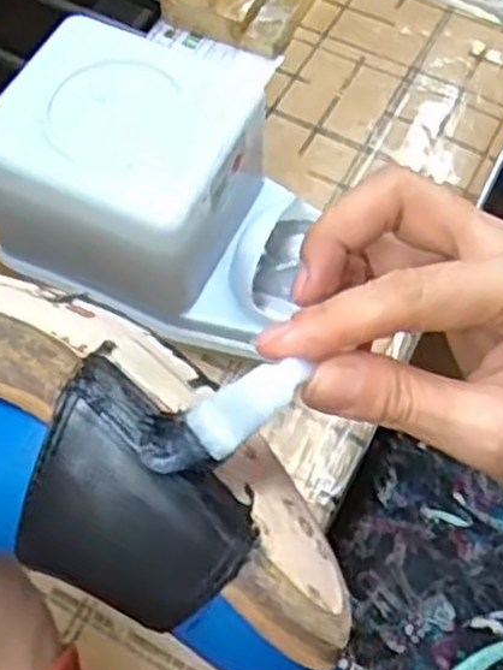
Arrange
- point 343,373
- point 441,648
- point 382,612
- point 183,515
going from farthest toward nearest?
point 382,612, point 441,648, point 343,373, point 183,515

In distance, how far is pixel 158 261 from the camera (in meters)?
0.41

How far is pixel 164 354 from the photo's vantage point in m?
0.27

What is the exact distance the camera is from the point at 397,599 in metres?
0.51

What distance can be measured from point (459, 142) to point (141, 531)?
0.38 m

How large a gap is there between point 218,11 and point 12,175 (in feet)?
0.70

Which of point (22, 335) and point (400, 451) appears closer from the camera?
point (22, 335)

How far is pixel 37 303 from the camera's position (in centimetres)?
26.0

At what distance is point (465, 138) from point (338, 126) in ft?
0.25

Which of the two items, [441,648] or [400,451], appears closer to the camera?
[441,648]

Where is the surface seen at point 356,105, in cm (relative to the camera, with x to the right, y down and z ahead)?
(6.4, -14.0, 53.8)

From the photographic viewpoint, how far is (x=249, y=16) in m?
0.55

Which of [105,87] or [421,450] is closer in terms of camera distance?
[105,87]

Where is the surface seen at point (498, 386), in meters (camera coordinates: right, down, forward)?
(0.069, 0.014, 0.259)

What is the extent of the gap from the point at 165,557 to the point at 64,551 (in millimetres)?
25

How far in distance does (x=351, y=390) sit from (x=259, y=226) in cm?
19.5

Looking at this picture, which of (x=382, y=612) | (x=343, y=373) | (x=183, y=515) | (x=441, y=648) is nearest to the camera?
(x=183, y=515)

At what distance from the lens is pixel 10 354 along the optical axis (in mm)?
221

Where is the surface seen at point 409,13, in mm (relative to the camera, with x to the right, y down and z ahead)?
(105, -212, 577)

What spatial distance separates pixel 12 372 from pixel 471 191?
1.178 ft

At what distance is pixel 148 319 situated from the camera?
0.45m

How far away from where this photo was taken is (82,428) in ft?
0.69

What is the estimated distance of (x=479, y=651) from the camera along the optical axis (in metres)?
0.40
